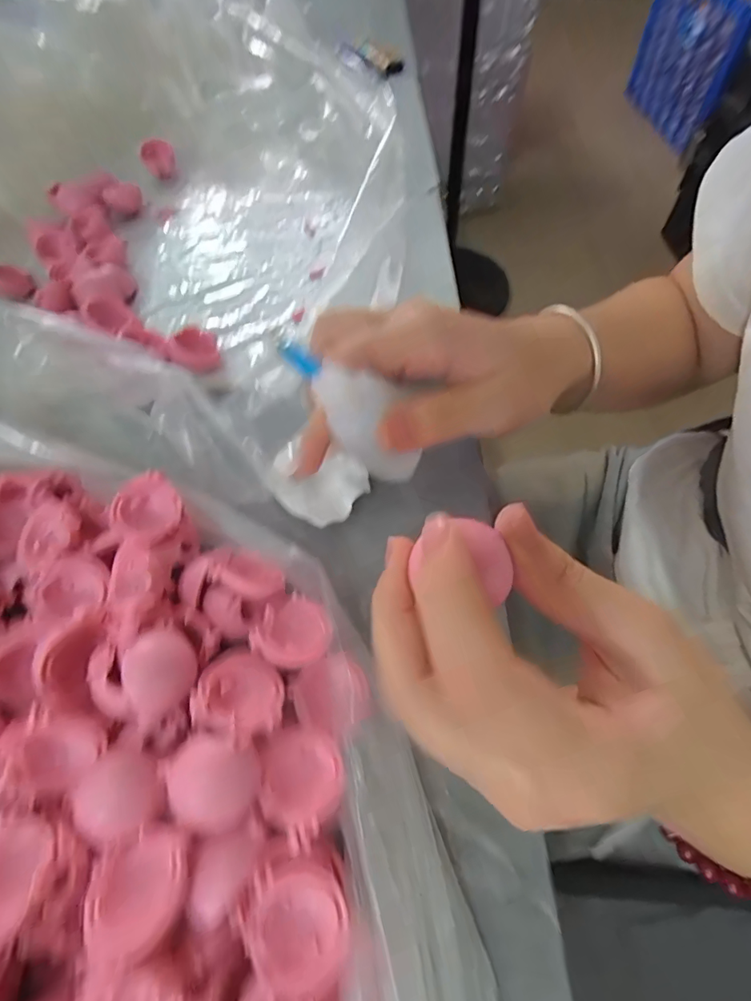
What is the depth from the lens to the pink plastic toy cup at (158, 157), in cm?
40.0
